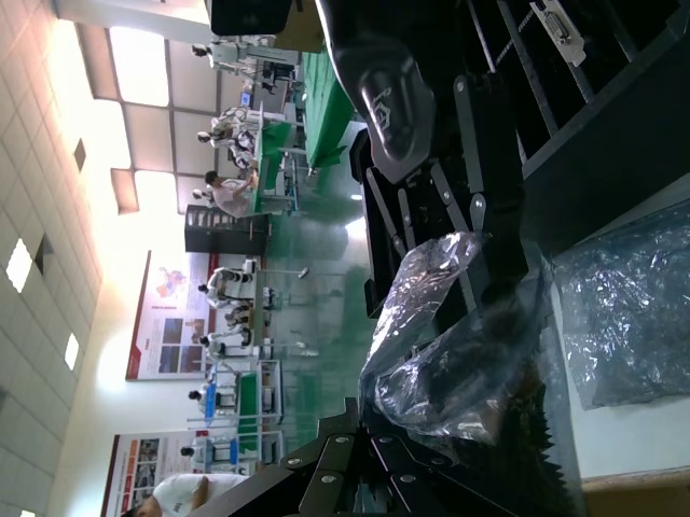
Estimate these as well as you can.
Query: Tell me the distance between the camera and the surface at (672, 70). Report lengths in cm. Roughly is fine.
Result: I'd say 26 cm.
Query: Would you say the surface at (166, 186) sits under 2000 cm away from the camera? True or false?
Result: true
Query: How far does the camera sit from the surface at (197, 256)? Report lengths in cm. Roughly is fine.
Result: Close to 828 cm.
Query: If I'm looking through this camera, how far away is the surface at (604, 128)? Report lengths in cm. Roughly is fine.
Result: Approximately 30 cm.
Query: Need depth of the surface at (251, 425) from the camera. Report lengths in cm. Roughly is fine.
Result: 598 cm.
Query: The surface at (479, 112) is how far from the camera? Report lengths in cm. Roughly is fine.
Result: The camera is 18 cm from the surface at (479, 112).
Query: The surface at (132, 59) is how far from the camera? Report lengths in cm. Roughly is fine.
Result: 646 cm.
